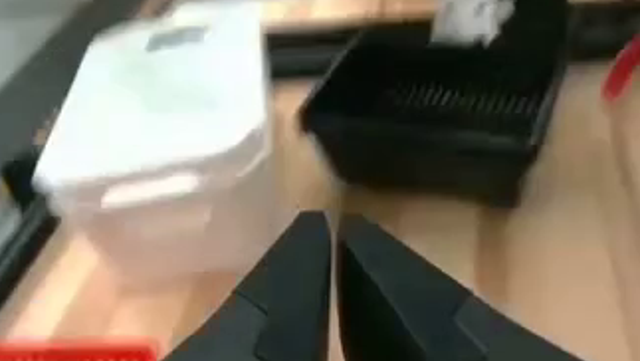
Which one is deeper in the image, pixel (18, 74) or pixel (38, 219)?
pixel (18, 74)
At what distance from the camera does pixel (549, 82) appear?
approximately 17.1 in
closer one? pixel (153, 90) / pixel (347, 145)
pixel (347, 145)
Which has the larger depth value, pixel (530, 262) or pixel (450, 340)?
pixel (530, 262)
